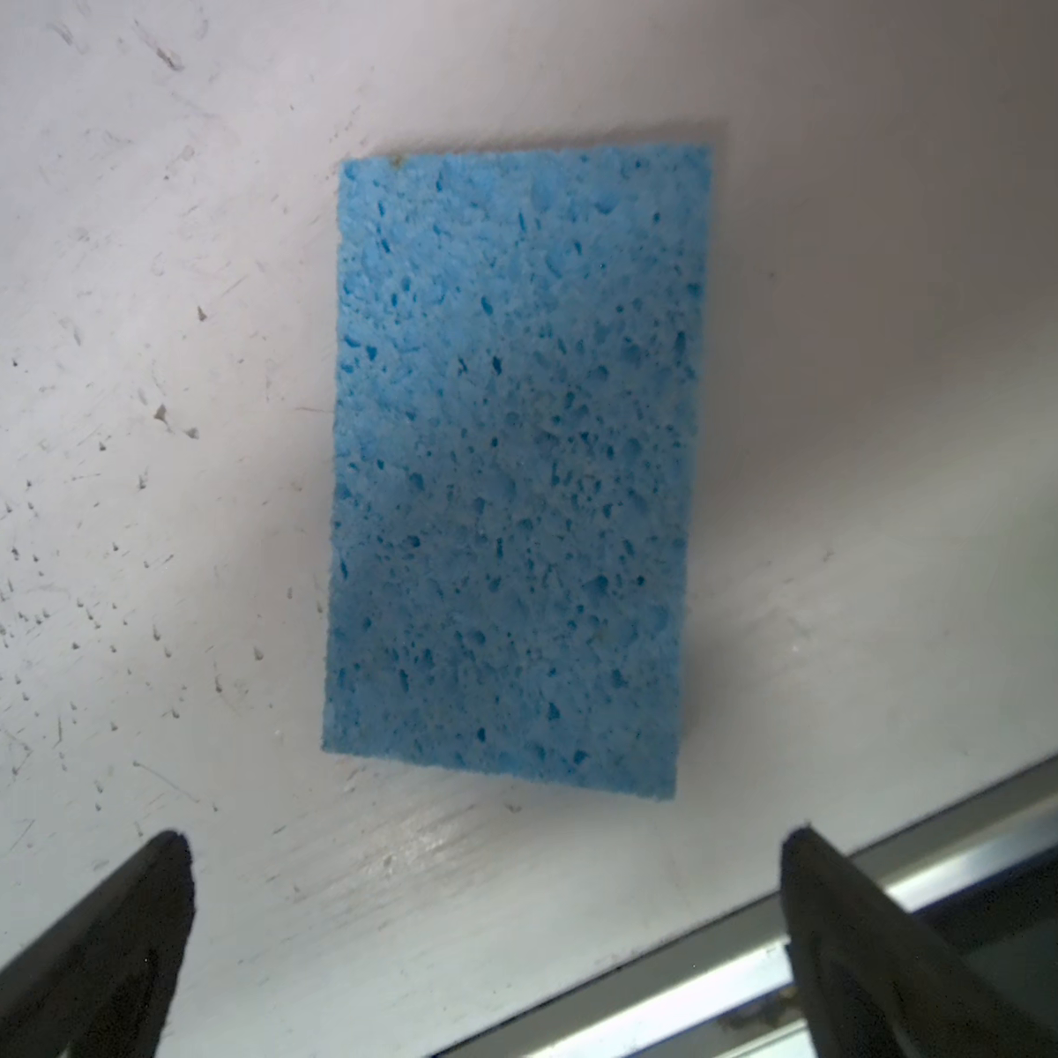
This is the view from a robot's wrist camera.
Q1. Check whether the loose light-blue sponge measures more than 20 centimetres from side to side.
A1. no

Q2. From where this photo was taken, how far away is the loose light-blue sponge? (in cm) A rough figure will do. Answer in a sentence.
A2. The loose light-blue sponge sits about 12 centimetres away.

